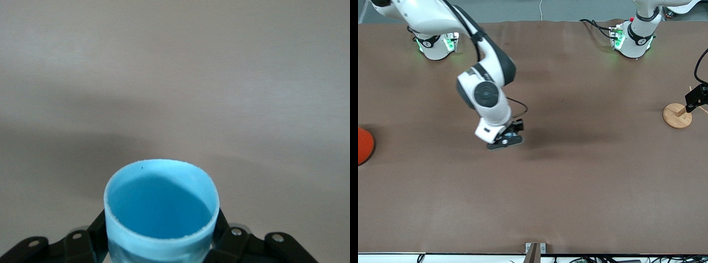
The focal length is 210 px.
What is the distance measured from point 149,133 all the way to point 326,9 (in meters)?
0.266

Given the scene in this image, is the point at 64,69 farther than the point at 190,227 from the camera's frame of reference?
Yes

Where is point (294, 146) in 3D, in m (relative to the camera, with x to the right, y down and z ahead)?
(0.158, 0.019, 0.280)

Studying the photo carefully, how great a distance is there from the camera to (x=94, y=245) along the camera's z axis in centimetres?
11.1

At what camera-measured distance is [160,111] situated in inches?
11.13

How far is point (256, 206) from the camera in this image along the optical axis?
0.296 meters

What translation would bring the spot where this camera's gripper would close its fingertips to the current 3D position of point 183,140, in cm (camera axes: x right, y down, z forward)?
(2.0, -4.9, 12.3)

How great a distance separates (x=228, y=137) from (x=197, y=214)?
0.468 ft

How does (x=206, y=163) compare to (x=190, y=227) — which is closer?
(x=190, y=227)

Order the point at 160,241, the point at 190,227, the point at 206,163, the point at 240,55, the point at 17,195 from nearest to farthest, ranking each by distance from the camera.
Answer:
the point at 160,241 → the point at 190,227 → the point at 240,55 → the point at 206,163 → the point at 17,195

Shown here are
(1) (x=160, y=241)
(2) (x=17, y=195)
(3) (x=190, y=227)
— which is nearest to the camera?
(1) (x=160, y=241)

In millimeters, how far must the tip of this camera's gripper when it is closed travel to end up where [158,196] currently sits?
11

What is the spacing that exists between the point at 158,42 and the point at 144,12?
4.0 cm

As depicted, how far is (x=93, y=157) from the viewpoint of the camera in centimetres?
29.9

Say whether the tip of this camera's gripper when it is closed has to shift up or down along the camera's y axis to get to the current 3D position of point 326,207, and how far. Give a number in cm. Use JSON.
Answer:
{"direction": "down", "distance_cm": 4.4}

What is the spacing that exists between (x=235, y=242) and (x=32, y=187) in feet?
1.061

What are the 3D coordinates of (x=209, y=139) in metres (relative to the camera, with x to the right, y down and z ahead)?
(0.045, 0.009, 0.285)

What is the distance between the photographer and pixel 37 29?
27.7 centimetres

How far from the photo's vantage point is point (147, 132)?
0.946ft

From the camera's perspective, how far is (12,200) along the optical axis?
31.8 cm

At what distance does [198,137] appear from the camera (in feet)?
0.936

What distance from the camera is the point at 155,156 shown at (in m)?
0.293

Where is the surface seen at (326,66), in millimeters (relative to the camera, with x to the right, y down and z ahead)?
(189, -83, 263)

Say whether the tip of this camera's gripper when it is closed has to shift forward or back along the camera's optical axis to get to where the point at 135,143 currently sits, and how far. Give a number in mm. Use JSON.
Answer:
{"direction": "forward", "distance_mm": 128}

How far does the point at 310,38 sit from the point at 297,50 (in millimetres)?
20

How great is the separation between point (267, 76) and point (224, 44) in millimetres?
69

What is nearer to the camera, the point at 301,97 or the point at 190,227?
the point at 190,227
